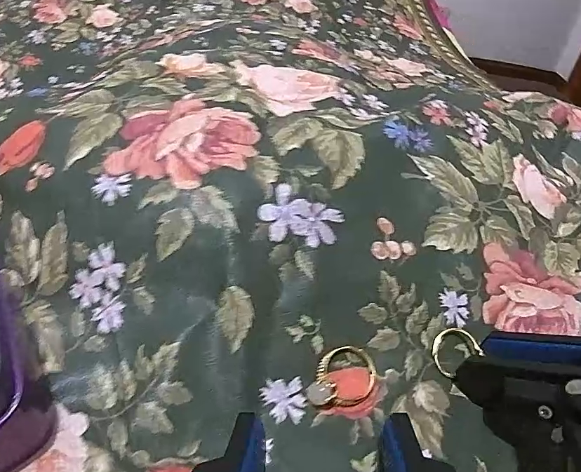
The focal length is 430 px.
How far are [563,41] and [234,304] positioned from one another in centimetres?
237.2

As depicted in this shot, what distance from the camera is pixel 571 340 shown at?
118mm

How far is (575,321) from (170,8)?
20.00 inches

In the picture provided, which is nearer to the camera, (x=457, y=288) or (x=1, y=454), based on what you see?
(x=1, y=454)

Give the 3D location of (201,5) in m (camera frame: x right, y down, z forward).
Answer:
(-0.107, -0.276, 0.452)

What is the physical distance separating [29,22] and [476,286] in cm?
52.5

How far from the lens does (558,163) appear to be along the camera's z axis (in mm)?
211

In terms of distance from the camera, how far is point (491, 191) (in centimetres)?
18.2

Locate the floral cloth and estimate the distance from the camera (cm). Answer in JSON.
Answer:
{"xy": [200, 260], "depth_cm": 13.8}

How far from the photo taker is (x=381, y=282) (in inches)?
5.90

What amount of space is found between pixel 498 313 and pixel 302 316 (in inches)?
3.11

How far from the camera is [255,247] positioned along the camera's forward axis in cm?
14.2

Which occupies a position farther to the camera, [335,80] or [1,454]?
[335,80]

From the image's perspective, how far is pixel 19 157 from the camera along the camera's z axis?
0.158 metres

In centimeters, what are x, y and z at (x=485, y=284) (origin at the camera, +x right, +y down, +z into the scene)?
(7.7, 1.7, 15.9)

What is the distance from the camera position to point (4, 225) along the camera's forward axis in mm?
146

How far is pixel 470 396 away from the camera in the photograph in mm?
130

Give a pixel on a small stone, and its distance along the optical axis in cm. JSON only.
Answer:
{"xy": [347, 377], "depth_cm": 13.1}

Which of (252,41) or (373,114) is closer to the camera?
(373,114)
